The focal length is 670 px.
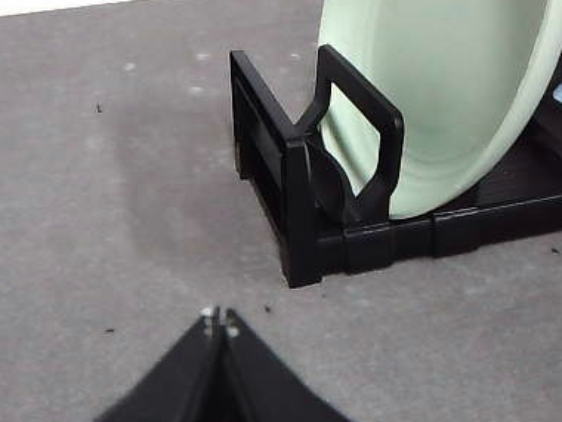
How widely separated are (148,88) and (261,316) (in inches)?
11.30

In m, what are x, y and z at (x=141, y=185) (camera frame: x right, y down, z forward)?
(-0.087, -0.016, 0.411)

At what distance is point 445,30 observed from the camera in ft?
1.144

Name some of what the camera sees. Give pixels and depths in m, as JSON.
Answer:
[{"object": "green plate", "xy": [453, 18], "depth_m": 0.344}]

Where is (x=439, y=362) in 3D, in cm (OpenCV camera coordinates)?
(6.5, 6.3, 28.8)

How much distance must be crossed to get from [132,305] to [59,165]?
0.158m

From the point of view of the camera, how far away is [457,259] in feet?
1.129

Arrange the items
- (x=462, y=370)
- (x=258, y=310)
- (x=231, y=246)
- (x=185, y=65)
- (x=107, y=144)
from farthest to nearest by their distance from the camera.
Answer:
(x=185, y=65), (x=107, y=144), (x=231, y=246), (x=258, y=310), (x=462, y=370)

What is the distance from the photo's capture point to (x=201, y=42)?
0.616 m

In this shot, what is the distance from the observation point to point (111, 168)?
43.0 cm

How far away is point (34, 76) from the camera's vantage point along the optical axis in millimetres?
564

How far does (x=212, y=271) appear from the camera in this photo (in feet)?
1.117

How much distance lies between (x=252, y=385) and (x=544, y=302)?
0.251 m

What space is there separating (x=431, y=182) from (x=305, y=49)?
0.995ft

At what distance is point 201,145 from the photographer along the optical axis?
45.2cm

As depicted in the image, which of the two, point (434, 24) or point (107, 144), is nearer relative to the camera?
point (434, 24)

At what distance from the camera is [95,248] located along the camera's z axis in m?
0.357

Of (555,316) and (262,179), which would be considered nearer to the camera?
(555,316)
